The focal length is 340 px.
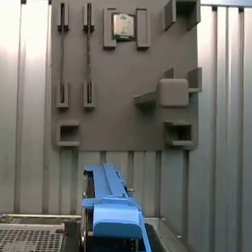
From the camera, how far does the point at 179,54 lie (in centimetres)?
48.4

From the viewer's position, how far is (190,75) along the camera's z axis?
0.471 m

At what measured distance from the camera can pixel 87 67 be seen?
1.520 ft

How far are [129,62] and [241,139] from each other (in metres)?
0.197

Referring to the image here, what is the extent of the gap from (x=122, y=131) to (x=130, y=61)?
0.100 meters

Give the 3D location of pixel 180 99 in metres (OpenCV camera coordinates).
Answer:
(0.054, -0.028, 0.343)

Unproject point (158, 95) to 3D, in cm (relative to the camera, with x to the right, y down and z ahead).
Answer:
(3.2, -3.1, 34.5)

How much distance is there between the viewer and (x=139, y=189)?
1.596ft

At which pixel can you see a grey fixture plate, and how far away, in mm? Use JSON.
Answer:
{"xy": [122, 70], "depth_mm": 472}

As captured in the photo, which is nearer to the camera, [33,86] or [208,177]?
[33,86]

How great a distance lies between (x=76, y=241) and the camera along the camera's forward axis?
5.28 inches

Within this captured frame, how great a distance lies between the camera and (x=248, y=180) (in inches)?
20.04

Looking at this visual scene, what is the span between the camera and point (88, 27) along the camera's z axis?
0.442m

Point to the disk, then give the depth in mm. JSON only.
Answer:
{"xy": [109, 218], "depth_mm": 123}

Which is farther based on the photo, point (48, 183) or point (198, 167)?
point (198, 167)

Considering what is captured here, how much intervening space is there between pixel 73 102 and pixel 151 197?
0.571ft

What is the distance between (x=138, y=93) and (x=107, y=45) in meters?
0.080

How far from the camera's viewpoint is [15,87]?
45.8 centimetres
